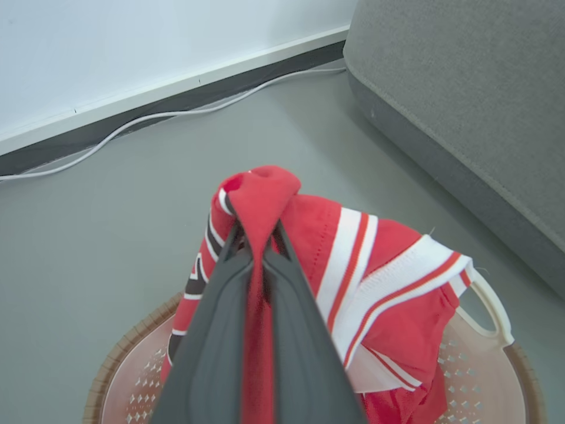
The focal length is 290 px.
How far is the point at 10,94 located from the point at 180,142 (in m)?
0.222

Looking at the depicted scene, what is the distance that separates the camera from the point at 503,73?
0.281 meters

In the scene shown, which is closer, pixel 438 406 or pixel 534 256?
pixel 438 406

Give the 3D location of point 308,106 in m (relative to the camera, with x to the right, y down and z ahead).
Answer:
(0.045, -0.187, 0.514)

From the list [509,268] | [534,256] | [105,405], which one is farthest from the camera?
[509,268]

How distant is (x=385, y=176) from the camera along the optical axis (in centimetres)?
45.8

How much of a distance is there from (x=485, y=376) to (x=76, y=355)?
37.6 centimetres

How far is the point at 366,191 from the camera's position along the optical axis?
440 millimetres

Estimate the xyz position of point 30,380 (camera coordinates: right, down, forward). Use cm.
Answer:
(-25.8, 17.5, 25.8)

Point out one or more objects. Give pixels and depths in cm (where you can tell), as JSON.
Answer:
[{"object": "white cable", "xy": [103, 142]}, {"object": "basket", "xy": [483, 377], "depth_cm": 23.4}, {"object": "red jersey", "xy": [371, 277]}, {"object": "seat", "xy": [495, 118], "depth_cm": 30.4}]

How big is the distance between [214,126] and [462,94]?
13.15 inches

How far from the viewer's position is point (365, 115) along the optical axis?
47.3 centimetres

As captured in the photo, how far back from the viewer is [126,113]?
409mm

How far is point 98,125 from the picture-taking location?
394 millimetres

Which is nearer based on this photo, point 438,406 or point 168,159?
point 438,406

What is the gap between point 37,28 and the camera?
27.2 centimetres

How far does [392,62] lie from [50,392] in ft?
1.755

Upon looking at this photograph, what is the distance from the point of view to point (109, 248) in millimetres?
336
